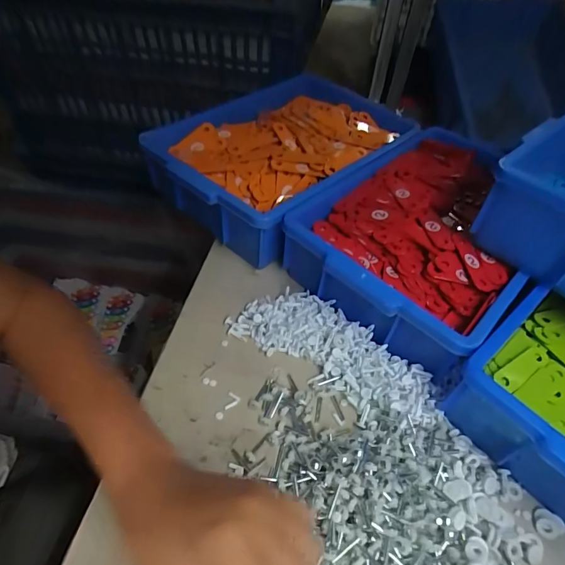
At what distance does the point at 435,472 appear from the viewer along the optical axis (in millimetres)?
351

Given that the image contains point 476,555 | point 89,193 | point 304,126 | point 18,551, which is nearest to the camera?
point 476,555

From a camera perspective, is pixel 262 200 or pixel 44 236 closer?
pixel 262 200

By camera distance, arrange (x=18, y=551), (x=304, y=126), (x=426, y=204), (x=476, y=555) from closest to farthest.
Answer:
(x=476, y=555), (x=18, y=551), (x=426, y=204), (x=304, y=126)

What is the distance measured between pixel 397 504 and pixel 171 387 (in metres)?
0.235

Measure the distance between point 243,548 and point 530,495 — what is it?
0.296 m

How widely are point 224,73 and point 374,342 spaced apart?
70.4cm

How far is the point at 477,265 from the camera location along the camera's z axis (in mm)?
428

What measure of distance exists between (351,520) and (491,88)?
1018 millimetres

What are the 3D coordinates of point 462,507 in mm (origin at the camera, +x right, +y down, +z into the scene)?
(153, 191, 331)

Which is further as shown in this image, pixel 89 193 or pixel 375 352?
pixel 89 193

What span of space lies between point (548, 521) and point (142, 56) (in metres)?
1.031

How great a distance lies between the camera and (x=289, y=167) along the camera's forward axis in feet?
1.699

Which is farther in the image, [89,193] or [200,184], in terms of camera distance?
[89,193]

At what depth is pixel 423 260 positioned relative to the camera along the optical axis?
17.37 inches

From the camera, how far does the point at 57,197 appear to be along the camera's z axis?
1.081 meters

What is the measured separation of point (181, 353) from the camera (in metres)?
0.422

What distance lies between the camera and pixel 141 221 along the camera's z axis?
1.044 m

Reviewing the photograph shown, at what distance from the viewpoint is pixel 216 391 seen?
401 millimetres

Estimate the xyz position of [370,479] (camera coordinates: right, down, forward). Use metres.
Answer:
(0.072, 0.162, 0.321)

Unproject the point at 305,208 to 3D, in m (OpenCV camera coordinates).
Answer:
(0.028, -0.089, 0.467)

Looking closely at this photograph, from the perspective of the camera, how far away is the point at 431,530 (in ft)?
1.038

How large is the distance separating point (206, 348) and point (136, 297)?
0.843m
